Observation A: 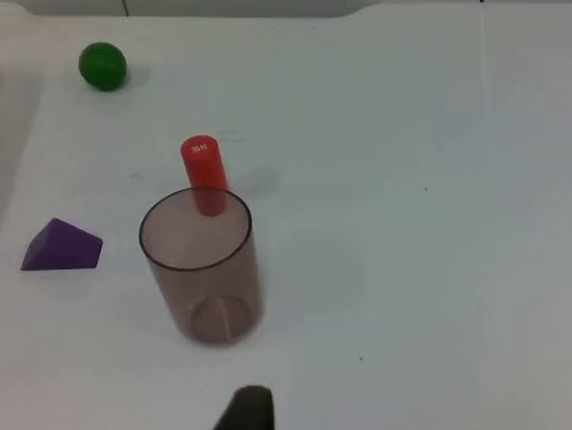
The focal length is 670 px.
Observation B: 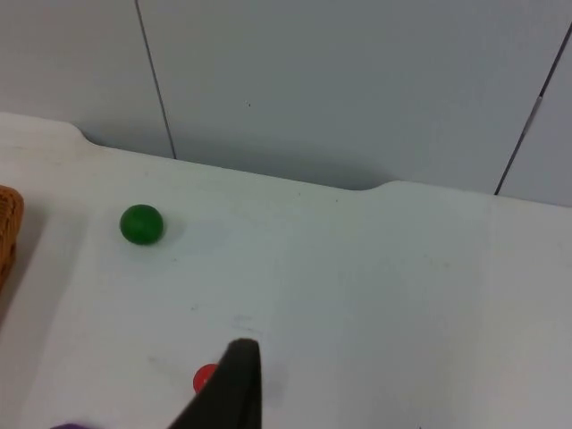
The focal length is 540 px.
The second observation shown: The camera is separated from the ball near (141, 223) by 57.7 centimeters.
